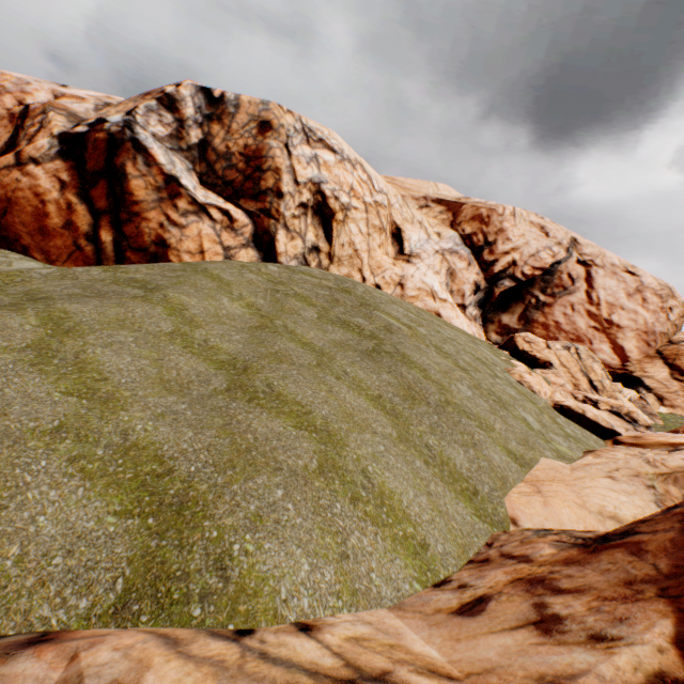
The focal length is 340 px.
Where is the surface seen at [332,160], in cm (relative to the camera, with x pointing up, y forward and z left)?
(1287, 2430, 65)

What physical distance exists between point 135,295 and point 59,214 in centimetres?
1319

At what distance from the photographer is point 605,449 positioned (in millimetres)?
12336

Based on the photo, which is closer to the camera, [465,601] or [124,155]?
[465,601]

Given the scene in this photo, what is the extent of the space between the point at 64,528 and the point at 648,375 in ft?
144

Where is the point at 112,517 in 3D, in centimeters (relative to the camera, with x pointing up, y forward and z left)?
(-225, 438, 293)

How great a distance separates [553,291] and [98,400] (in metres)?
41.2

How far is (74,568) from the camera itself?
149 inches

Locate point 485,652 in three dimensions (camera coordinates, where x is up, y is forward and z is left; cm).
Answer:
(-263, 289, -122)

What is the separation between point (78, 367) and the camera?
23.4 feet

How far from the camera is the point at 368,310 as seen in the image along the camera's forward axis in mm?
16469

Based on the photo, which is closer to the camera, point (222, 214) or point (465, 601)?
point (465, 601)

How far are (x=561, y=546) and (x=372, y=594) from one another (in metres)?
3.21

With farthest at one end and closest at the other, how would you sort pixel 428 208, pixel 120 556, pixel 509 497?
1. pixel 428 208
2. pixel 509 497
3. pixel 120 556

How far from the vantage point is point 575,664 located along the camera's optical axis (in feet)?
8.05

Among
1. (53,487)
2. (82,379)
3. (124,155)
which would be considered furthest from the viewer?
(124,155)

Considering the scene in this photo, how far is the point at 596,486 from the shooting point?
8781 millimetres

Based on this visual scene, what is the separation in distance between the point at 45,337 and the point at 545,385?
21.7 m

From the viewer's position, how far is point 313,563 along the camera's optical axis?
4.32 meters

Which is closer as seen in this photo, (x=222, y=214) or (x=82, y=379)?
(x=82, y=379)

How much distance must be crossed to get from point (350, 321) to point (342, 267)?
11360 mm

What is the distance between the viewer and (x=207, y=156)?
22.3 meters

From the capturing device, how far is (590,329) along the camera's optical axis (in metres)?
35.8
